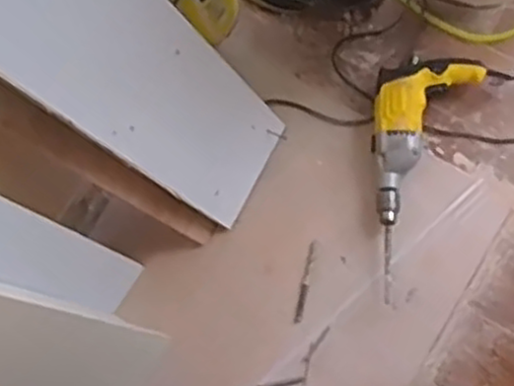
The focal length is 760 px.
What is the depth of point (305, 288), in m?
1.292
